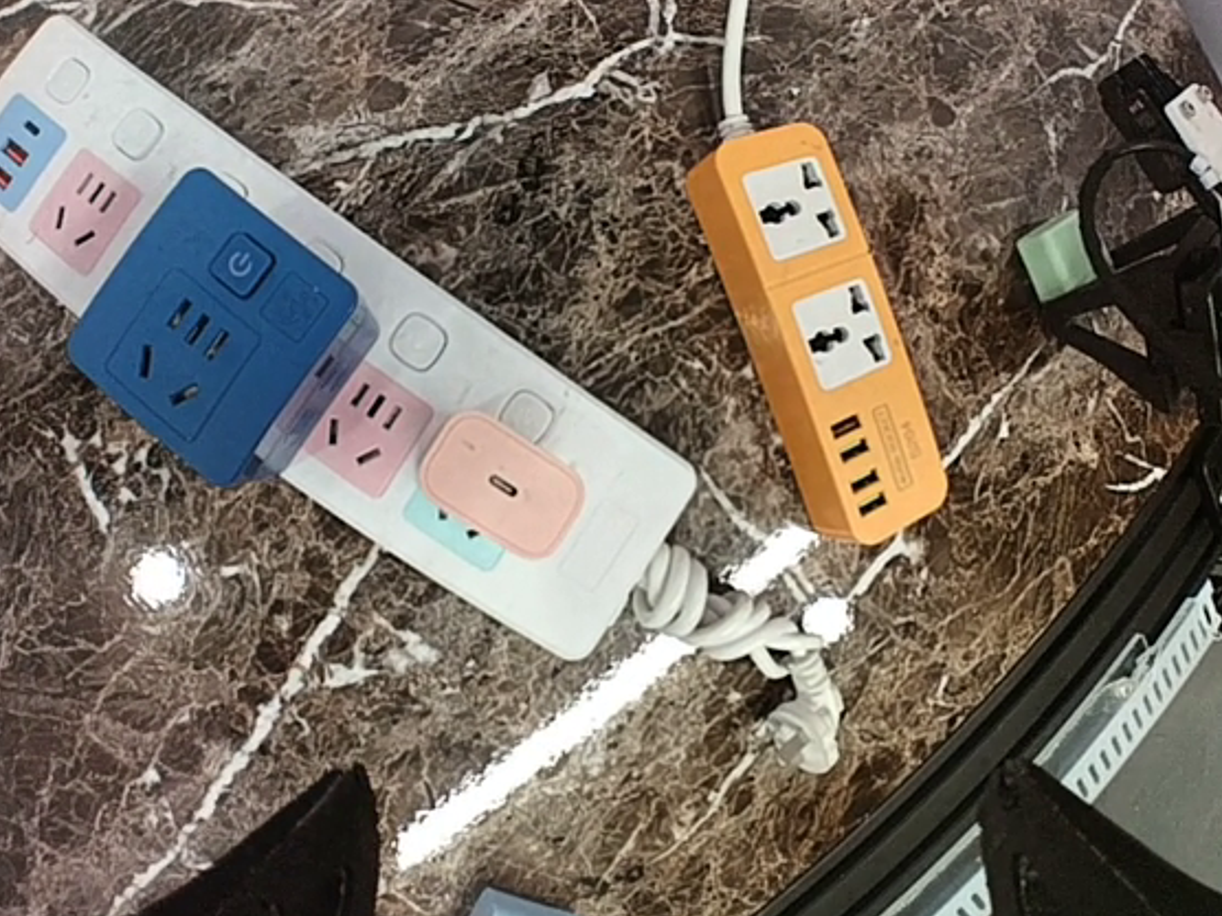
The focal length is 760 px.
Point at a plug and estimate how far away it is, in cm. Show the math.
Location: (770, 198)
Endpoints: (747, 136), (896, 533)
Span in the image = √((896 − 747)² + (533 − 136)²) = 424 px
True span ≈ 15.7 cm
Depth = focal length × true span / span in the image = 760 × 15.7 / 424 = 28.1 cm
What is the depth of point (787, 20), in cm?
30.1
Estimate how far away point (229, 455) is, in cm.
15.6
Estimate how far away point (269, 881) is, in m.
0.062
